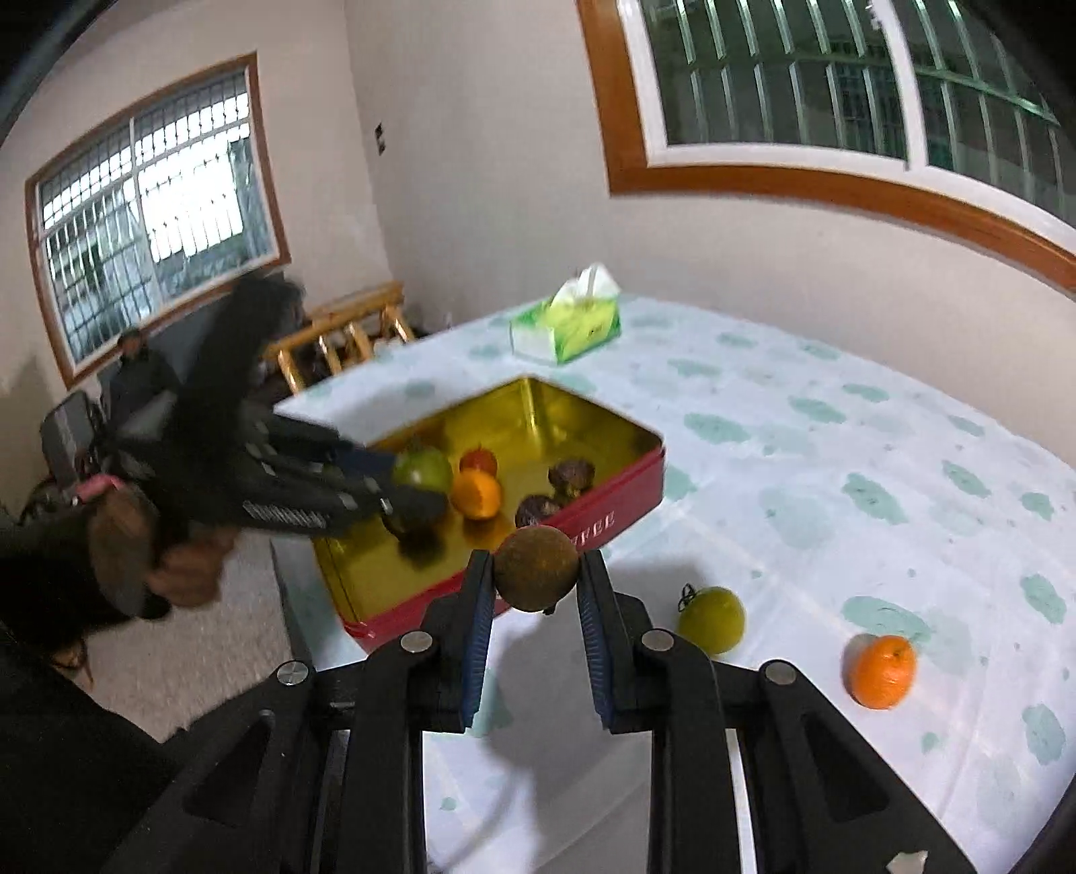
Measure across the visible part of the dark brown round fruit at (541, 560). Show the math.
True size ~ 2.8 cm
Endpoints: (503, 599), (566, 536)
Size in the image = sqrt((566 - 503)**2 + (599 - 536)**2) = 89 px
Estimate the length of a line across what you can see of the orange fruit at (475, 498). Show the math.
True size ~ 3.6 cm
Endpoints: (470, 519), (484, 471)
Size in the image = sqrt((484 - 470)**2 + (519 - 471)**2) = 50 px
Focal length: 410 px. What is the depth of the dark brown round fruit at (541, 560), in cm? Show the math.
Distance = focal length * true size / size in the image = 410 * 2.8 / 89 = 12.9 cm
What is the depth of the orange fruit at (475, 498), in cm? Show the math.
Distance = focal length * true size / size in the image = 410 * 3.6 / 50 = 29.5 cm
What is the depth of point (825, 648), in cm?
17.3
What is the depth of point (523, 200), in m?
1.21
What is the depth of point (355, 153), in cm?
209.2
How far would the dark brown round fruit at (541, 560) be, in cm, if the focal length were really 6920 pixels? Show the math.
Distance = focal length * true size / size in the image = 6920 * 2.8 / 89 = 217.7 cm
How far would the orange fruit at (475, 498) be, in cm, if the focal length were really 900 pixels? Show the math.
Distance = focal length * true size / size in the image = 900 * 3.6 / 50 = 64.8 cm
